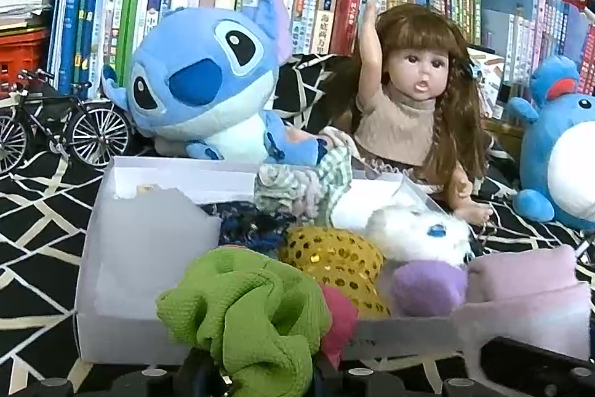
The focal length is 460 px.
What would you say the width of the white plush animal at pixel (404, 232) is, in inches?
The white plush animal at pixel (404, 232): about 1.5 inches.

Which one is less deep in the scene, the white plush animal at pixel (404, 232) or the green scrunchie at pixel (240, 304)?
The green scrunchie is closer.

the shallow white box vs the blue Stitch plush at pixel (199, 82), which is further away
the blue Stitch plush

